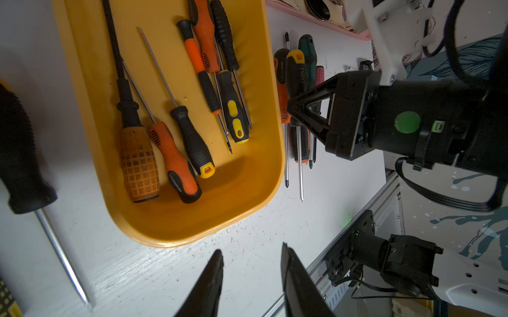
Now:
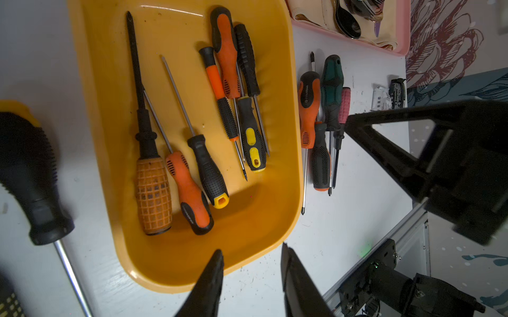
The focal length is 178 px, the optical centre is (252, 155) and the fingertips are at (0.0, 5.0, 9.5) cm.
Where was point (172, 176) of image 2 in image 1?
[157, 145]
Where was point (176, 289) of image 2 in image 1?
[170, 244]
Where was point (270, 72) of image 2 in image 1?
[246, 47]
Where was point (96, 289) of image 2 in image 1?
[86, 263]
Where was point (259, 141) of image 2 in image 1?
[241, 113]
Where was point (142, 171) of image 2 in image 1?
[126, 139]
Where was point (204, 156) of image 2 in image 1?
[187, 126]
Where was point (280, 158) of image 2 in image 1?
[262, 129]
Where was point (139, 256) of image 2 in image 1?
[132, 218]
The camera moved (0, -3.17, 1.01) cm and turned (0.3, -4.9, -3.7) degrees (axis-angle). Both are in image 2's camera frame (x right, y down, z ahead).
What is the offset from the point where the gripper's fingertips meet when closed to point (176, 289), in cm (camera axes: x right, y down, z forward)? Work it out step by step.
Match in image 1: (170, 244)
Lens distortion: small
Corrected for the turn = (170, 244) rotated by (-0.3, 4.9, 3.7) degrees = (182, 237)
Parallax in y = 237 − 289 = -52 px
Pixels from centre = 237 − 155 = 82 px
Depth = (focal length × move down − pixels from centre × move ahead) ÷ parallax = (178 × (-3.17) − 82 × 1.01) ÷ (-52) = (-564.26 − 82.82) ÷ (-52) = -647.08 ÷ (-52) = 12.4 cm
Right of the camera ≈ -5.3 cm
Down from the camera ≈ 8.8 cm
From the fingertips = (right, down, depth) − fingertips = (-5.3, 8.8, 12.4) − (0.0, 5.0, 9.5) = (-5.3, 3.8, 2.9) cm
Between the fingers? no
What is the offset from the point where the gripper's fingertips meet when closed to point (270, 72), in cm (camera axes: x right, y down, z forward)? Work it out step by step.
Match in image 1: (246, 47)
Lens distortion: small, but non-square pixels can throw off triangulation
Depth ≈ 19.2 cm
Right of the camera ≈ 1.9 cm
Down from the camera ≈ -8.4 cm
From the fingertips = (right, down, depth) − fingertips = (1.9, -8.4, 19.2) − (0.0, 5.0, 9.5) = (1.9, -13.4, 9.7) cm
Between the fingers? no
